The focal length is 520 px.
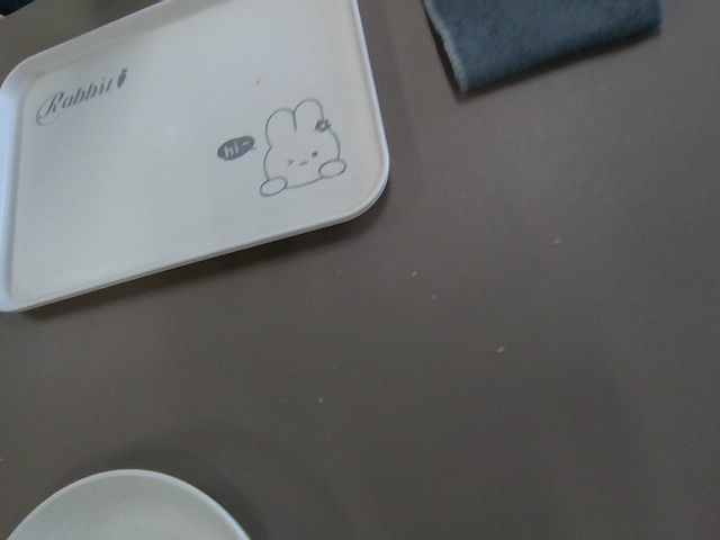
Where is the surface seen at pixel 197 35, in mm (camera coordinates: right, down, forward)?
(-127, -180, 403)

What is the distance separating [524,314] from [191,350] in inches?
7.95

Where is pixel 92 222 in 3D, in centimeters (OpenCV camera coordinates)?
(-19.5, -3.3, 37.7)

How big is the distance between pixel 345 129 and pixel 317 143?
2.1cm

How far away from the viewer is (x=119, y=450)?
12.62 inches

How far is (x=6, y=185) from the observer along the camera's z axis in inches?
16.12

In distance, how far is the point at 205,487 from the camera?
29.9 centimetres

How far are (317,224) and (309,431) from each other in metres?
0.120

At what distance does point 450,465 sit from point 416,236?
0.417 feet

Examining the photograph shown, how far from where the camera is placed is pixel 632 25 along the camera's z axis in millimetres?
297

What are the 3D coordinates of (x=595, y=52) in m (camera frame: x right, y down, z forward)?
(0.140, -0.129, 0.310)

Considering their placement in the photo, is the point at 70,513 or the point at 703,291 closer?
the point at 703,291

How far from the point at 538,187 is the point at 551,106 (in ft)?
0.172

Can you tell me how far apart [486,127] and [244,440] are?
0.234 metres

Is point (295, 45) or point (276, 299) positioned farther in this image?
point (295, 45)

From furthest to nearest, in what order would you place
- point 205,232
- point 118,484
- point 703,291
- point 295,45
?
1. point 295,45
2. point 205,232
3. point 118,484
4. point 703,291

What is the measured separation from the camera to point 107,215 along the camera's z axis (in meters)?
0.375

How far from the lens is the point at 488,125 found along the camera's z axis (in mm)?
315

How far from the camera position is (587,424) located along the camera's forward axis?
0.256 meters

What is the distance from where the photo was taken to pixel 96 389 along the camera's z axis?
33.8 cm

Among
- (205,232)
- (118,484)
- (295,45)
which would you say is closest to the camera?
(118,484)

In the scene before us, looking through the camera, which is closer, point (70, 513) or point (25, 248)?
point (70, 513)

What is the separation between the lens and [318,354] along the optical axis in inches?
11.95
